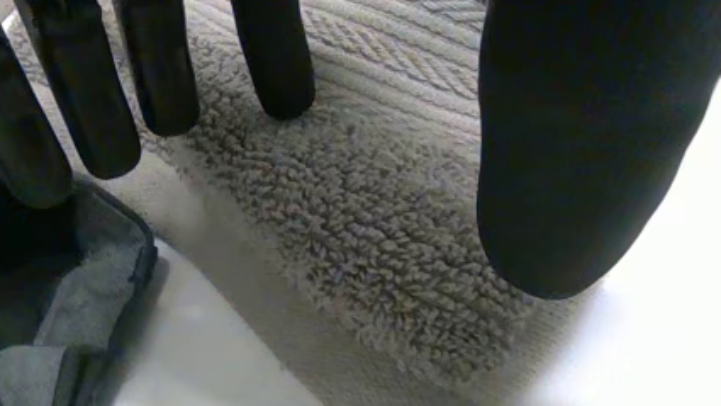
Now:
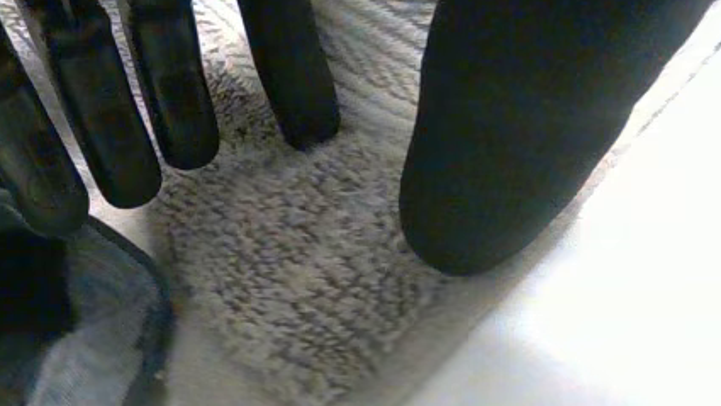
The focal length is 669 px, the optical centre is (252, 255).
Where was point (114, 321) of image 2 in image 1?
[112, 260]
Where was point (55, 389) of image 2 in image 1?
[66, 307]
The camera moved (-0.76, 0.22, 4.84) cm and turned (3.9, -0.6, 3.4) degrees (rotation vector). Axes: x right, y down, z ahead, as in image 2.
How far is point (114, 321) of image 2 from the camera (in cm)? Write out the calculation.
In image 1: (112, 260)
Lens distortion: small
Without the rotation = (112, 260) rotated by (-3.9, 0.6, -3.4) degrees = (121, 314)
Parallax in x = 121 − 114 = 7 px, too small to triangulate
Depth ≈ 14.7 cm
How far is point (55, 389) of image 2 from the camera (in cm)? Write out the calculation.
In image 1: (66, 307)
Lens distortion: small
Without the rotation = (66, 307) rotated by (-3.9, 0.6, -3.4) degrees = (77, 364)
Parallax in y = 364 − 389 = -25 px
Pixels from centre = 364 − 255 = 109 px
Depth = (focal length × move down − pixels from centre × move ahead) / parallax = (669 × 0.22 − 109 × 4.84) / (-25) = (147.18 − 527.56) / (-25) = -380.38 / (-25) = 15.2 cm
